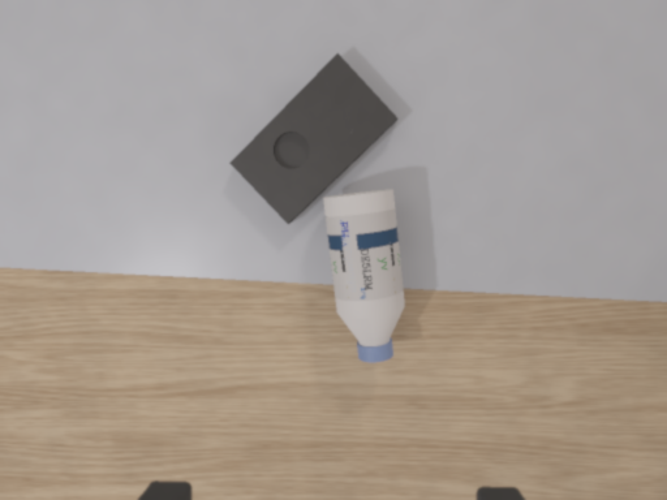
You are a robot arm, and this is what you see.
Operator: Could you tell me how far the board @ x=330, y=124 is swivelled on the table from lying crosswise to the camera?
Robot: 44 deg
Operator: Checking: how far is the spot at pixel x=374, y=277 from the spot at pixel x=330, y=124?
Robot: 13.2 cm
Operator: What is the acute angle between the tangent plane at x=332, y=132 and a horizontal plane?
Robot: 0 deg
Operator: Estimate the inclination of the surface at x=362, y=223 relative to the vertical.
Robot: 86 deg
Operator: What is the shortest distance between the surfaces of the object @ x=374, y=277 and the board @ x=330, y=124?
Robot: 0.6 cm
